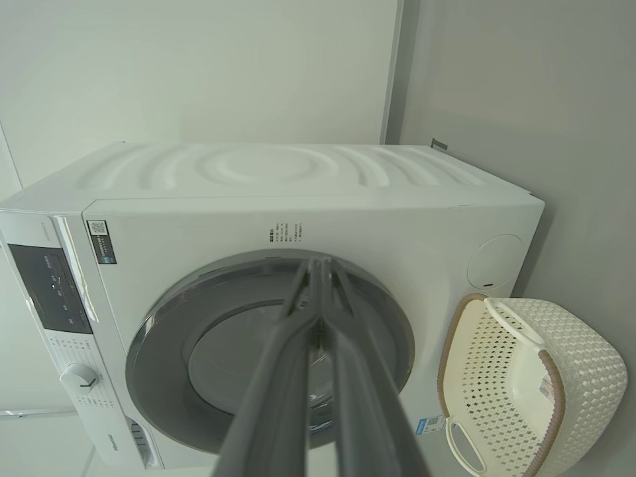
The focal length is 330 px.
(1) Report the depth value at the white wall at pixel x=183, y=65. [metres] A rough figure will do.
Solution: Roughly 0.84 m.
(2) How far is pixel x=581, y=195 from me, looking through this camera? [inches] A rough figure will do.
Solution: It's 20 in away.
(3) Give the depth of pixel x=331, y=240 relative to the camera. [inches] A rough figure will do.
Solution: That's 19 in.
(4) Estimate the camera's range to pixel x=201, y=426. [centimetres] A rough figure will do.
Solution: Maybe 51 cm.
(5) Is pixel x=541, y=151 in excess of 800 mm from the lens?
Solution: Nope.
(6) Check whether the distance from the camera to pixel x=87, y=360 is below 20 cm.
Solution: Nope.
